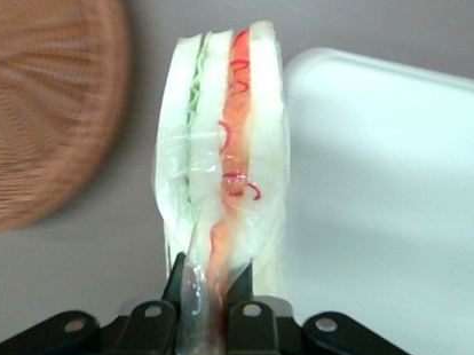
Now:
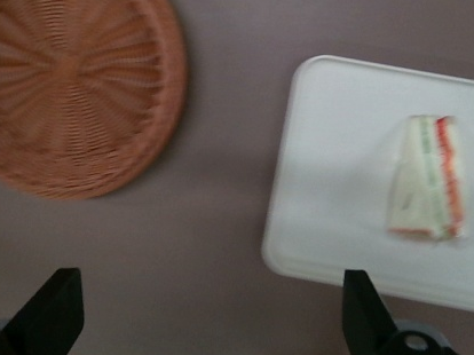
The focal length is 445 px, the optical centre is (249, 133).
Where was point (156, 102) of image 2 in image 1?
[91, 104]
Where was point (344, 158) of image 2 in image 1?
[348, 195]
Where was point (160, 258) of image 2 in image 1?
[96, 311]
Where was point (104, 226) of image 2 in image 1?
[24, 264]
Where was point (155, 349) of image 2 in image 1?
out of view
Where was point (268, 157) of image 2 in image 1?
hidden
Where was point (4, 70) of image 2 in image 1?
out of view
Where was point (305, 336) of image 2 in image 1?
out of view
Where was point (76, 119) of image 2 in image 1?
out of view
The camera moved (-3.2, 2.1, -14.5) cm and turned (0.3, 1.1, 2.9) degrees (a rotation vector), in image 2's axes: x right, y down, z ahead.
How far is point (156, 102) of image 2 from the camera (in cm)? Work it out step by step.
Match in image 1: (91, 104)
Lens distortion: small
With the camera's turn undone = (91, 104) rotated by (-0.3, -1.1, -2.9) degrees = (80, 114)
Shift in x = 80 - 156 = -76 px
Pixels from centre = 80 - 249 = -169 px
Depth = (focal length * move right - pixels from centre * move ahead) / shift = (445 * (-3.2) - (-169) * (-14.5)) / (-76) = (-1424 - 2450.5) / (-76) = -3874.5 / (-76) = 51.0 cm
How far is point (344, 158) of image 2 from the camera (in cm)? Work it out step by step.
Match in image 1: (348, 195)
Lens distortion: small
With the camera's turn undone = (348, 195) rotated by (-0.3, -1.1, -2.9) degrees = (342, 192)
Shift in y = 192 - 158 = 34 px
Pixels from centre = 192 - 133 = 59 px
Depth = (focal length * move down - pixels from centre * move ahead) / shift = (445 * 2.1 - 59 * (-14.5)) / 34 = (934.5 - (-855.5)) / 34 = 1790 / 34 = 52.6 cm
